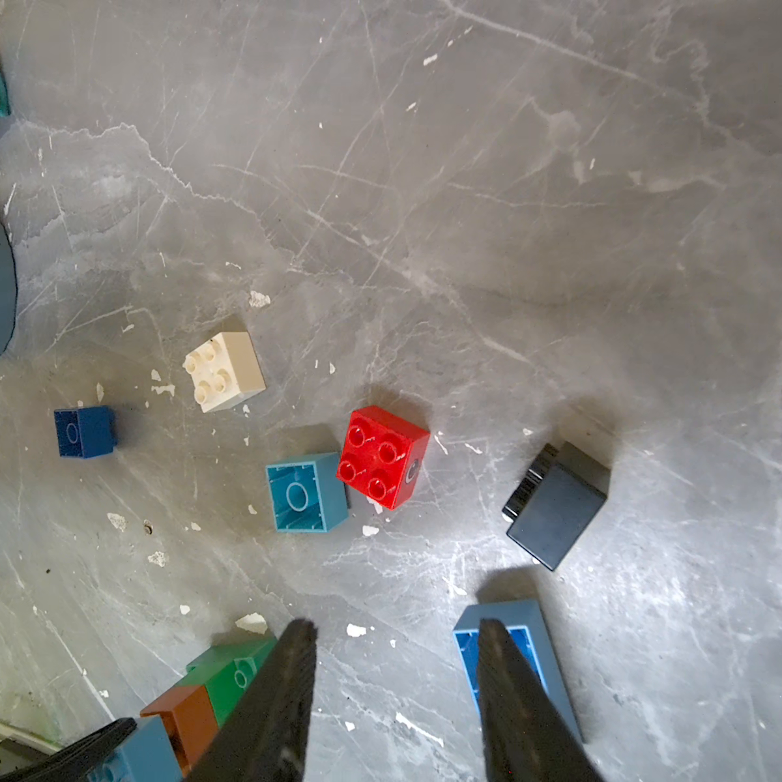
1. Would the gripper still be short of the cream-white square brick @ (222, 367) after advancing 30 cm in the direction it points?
No.
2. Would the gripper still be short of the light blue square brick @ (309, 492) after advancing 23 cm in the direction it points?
No.
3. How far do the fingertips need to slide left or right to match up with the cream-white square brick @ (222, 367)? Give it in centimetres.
8.8 cm to the left.
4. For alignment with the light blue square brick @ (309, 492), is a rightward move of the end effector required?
No.
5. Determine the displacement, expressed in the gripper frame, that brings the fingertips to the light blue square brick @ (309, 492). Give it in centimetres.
3.8 cm to the left / 4.7 cm down / 10.6 cm forward.
